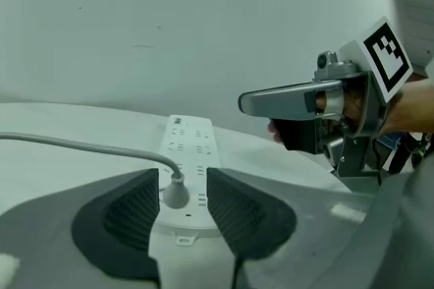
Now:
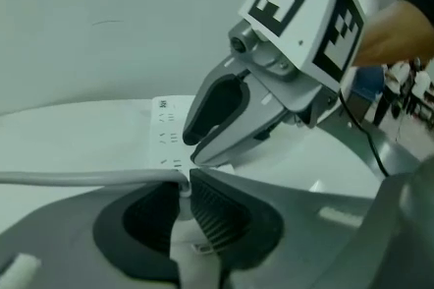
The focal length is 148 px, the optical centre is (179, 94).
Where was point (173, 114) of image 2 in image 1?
[184, 130]
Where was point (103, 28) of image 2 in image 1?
[140, 51]
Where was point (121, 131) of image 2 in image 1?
[138, 136]
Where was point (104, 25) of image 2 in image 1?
[141, 48]
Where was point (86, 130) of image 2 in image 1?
[109, 129]
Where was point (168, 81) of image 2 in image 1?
[186, 104]
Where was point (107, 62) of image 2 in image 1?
[138, 79]
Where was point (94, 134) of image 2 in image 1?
[115, 134]
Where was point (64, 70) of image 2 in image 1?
[101, 77]
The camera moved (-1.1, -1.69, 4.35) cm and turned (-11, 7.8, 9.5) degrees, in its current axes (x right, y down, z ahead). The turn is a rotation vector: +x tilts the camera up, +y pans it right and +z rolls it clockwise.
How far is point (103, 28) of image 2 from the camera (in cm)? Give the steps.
Match in image 1: (140, 51)
Lens distortion: too large to triangulate
Depth ≈ 26.1 cm
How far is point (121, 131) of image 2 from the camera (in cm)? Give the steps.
Match in image 1: (138, 136)
Lens distortion: small
With the camera's turn undone = (138, 136) rotated by (11, -7.8, -9.5) degrees = (123, 116)
Disparity in y = 116 − 131 = -15 px
Pixels from centre = 116 − 94 = 22 px
Depth = (focal length × move down − pixels from centre × move ahead) ÷ disparity = (148 × (-1.69) − 22 × 4.35) ÷ (-15) = (-250.12 − 95.7) ÷ (-15) = -345.82 ÷ (-15) = 23.1 cm
